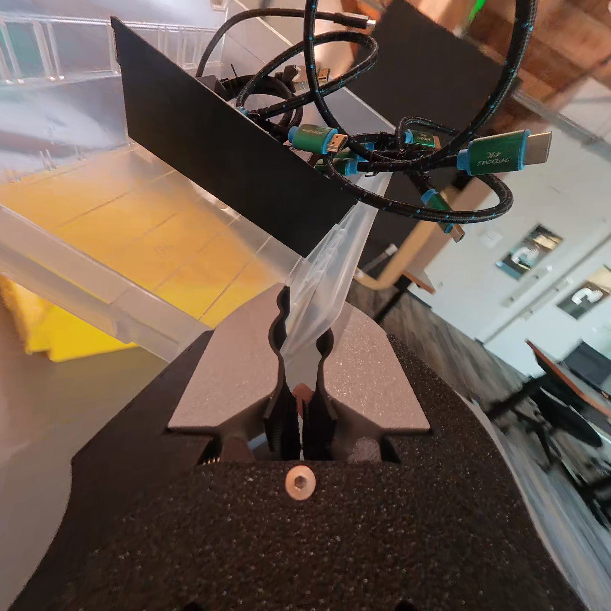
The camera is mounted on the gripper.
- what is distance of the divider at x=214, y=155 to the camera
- 0.191 meters
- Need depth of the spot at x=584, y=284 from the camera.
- 3.911 meters
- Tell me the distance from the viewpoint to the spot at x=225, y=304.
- 0.188 meters
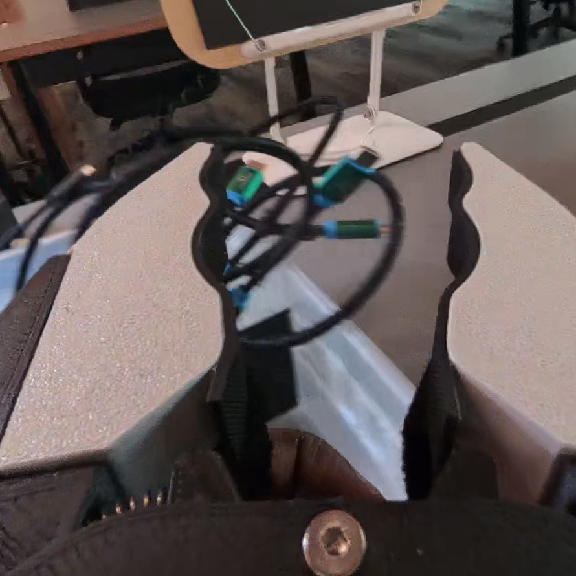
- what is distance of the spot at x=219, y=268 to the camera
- 0.109 meters
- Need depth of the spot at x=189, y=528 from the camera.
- 0.058 meters
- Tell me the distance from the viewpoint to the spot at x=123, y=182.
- 0.320 meters
